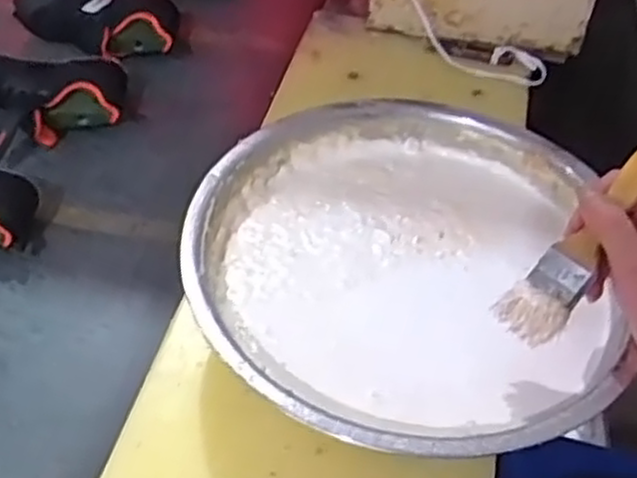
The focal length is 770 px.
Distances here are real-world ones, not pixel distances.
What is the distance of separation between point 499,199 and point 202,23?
1.783ft

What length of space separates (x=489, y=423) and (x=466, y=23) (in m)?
0.551

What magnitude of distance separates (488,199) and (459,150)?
5.4 cm

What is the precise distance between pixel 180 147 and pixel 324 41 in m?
0.211

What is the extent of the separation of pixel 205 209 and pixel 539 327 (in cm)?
25.7

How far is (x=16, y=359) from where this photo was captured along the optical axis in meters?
0.645

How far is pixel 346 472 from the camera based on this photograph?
536 mm

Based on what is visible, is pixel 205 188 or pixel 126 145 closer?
pixel 205 188

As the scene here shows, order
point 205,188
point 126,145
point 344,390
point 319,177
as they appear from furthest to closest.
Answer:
point 126,145, point 319,177, point 205,188, point 344,390

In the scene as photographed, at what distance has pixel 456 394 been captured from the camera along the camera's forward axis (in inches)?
20.59

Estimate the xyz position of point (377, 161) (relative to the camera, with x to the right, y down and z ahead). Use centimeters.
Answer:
(5.2, -6.9, 68.2)

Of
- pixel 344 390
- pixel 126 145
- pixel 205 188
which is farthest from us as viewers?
pixel 126 145

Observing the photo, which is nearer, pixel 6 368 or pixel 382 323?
pixel 382 323

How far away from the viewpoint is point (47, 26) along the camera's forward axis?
97.1 cm

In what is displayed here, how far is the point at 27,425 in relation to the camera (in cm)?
61.4

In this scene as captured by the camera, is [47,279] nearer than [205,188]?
No

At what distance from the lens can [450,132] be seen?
678mm

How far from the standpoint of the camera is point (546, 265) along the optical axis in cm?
50.4

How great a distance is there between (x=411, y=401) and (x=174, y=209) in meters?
0.372

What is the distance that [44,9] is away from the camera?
95.3 cm

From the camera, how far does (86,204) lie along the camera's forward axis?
0.785m

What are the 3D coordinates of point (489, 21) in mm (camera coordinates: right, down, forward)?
(198, -252, 891)

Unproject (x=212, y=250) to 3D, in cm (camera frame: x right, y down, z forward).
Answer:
(-8.0, 0.9, 57.8)
